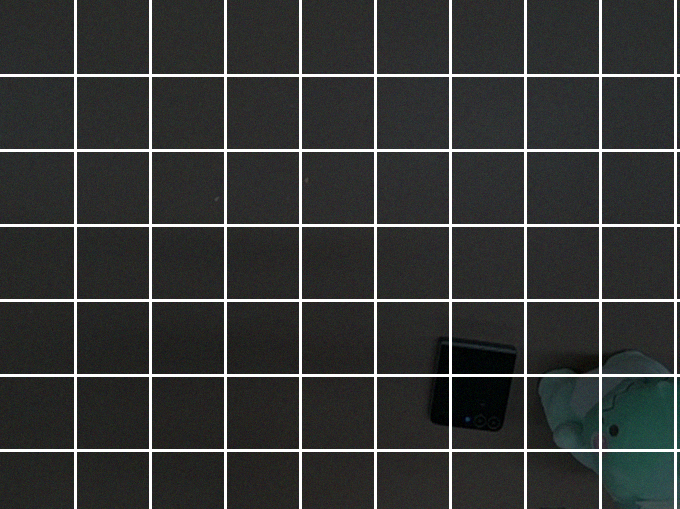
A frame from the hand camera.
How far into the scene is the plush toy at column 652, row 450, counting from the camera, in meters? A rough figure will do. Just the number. 0.38
